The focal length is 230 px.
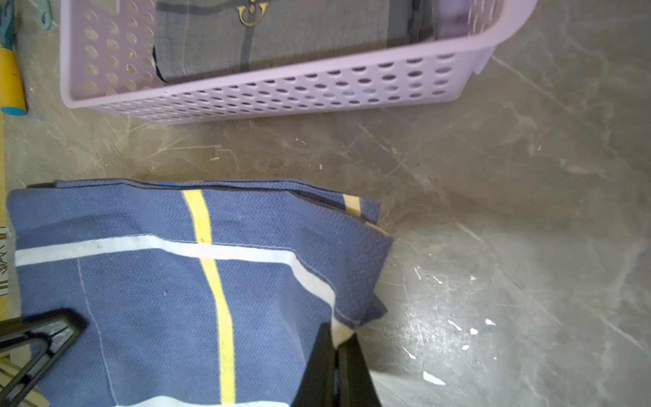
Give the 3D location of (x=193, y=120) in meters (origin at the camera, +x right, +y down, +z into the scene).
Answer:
(-0.148, -0.085, 0.246)

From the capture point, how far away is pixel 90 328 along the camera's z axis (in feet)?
0.530

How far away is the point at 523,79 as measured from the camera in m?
0.162

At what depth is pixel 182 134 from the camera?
269mm

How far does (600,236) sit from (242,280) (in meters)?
0.234

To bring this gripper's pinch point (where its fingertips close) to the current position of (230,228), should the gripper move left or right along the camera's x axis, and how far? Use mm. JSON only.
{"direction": "left", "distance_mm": 60}

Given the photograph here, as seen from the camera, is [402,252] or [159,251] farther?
[402,252]

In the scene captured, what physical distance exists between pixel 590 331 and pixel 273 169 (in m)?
0.267

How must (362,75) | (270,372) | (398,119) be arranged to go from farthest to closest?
(398,119) → (270,372) → (362,75)

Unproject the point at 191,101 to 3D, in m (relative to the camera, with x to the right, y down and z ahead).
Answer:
(-0.112, -0.077, 0.183)

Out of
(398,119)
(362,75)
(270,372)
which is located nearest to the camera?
(362,75)

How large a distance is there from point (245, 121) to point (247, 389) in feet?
0.719

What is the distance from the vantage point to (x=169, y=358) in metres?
0.166

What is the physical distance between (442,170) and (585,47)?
4.40 inches

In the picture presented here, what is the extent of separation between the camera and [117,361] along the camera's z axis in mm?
166

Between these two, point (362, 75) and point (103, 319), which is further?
point (103, 319)

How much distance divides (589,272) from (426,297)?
0.104 m

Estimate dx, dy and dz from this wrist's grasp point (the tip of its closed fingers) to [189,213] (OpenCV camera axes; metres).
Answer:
(-0.085, -0.045, 0.040)

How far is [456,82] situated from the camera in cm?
13.5

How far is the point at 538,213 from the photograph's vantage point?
160 millimetres

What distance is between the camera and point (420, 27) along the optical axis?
0.151m

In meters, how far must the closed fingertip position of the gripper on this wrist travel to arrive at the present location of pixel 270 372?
0.088

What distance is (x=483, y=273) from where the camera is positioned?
172 mm

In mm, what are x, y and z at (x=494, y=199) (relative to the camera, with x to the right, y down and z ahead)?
(121, -3, 169)

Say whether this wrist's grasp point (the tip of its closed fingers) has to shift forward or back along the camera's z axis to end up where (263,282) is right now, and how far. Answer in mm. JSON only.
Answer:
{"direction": "forward", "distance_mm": 46}

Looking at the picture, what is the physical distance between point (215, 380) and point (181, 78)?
0.236 metres

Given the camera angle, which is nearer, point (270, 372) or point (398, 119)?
point (270, 372)
